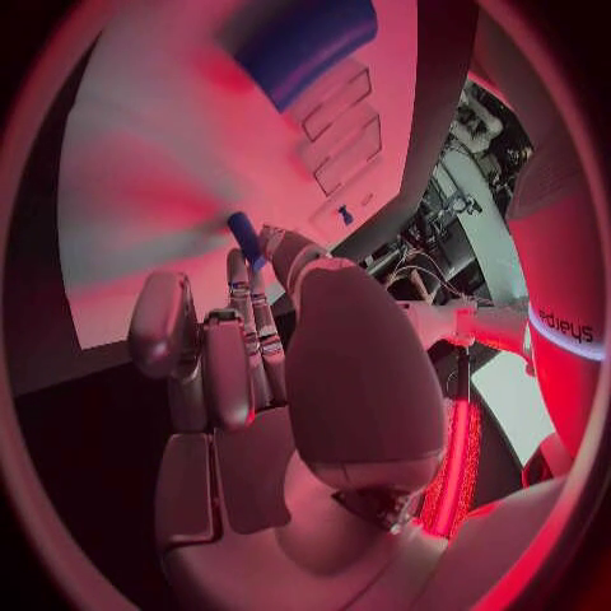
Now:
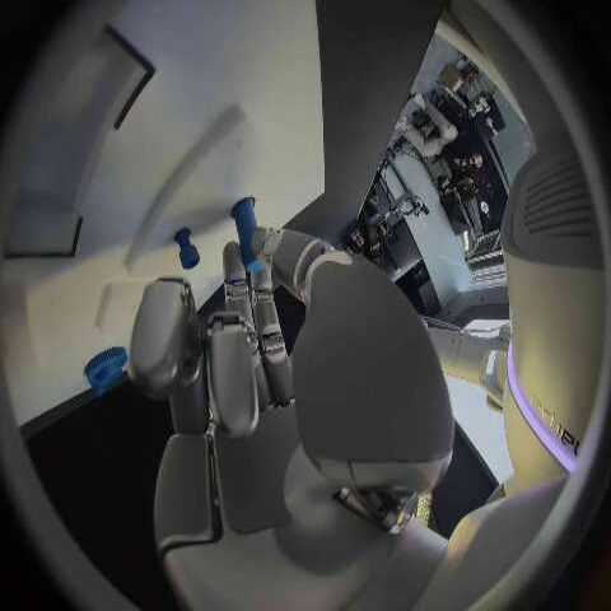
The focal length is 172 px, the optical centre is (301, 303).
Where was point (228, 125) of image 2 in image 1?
[375, 161]
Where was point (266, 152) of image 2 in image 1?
[382, 172]
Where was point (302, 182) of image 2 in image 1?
[390, 188]
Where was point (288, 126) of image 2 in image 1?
[392, 161]
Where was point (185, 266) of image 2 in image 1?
[346, 223]
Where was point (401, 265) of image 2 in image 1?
[455, 264]
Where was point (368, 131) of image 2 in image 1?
[426, 155]
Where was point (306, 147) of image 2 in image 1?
[396, 169]
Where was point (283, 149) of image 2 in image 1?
[388, 171]
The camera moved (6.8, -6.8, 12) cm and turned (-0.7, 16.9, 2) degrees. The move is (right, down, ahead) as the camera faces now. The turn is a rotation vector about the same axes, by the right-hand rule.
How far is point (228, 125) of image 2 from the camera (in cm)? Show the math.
Same point in image 1: (375, 161)
Lens distortion: too large to triangulate
Depth by eye ~ 6.4 cm
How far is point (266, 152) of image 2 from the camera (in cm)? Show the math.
Same point in image 1: (382, 172)
Lens distortion: too large to triangulate
Depth by eye ~ 9.8 cm
